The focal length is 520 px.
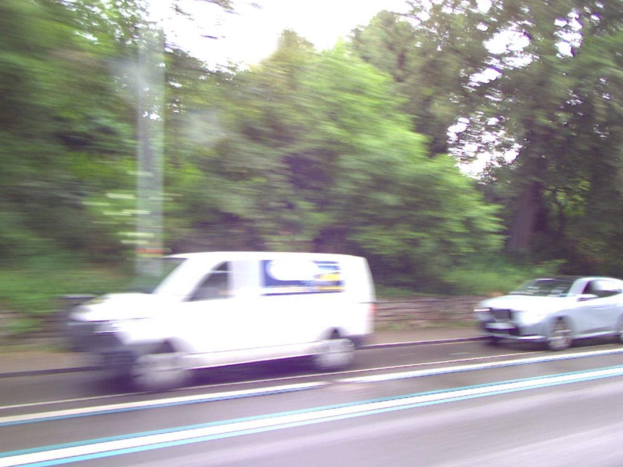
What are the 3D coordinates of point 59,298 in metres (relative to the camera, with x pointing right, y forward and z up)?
(-4.86, 9.77, -1.20)

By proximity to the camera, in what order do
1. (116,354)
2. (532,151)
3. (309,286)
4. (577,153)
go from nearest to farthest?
(116,354), (309,286), (532,151), (577,153)

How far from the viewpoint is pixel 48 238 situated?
1287 cm

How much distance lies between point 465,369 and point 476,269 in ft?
35.7

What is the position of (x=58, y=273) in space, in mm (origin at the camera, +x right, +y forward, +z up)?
(-5193, 10423, -782)

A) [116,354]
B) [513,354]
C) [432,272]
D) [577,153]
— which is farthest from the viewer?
[577,153]

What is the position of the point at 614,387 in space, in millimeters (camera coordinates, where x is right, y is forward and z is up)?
(4195, 7221, -2052)

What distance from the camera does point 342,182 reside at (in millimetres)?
13781

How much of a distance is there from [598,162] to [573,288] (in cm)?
924

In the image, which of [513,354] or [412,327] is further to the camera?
[412,327]

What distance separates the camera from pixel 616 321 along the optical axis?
13.2 metres

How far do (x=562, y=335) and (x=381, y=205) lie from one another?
5365 millimetres

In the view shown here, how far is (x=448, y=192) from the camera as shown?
14.5m

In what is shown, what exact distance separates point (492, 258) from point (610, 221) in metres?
6.34

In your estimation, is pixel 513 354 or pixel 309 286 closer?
pixel 309 286

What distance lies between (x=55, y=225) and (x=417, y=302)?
10.2m

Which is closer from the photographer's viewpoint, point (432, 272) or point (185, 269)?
point (185, 269)

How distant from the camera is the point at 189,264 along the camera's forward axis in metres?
7.50

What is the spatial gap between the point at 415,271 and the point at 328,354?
8880mm

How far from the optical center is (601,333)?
1434 cm

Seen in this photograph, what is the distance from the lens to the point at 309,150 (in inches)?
582

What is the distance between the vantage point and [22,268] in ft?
34.8

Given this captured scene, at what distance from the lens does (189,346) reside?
7.27 m
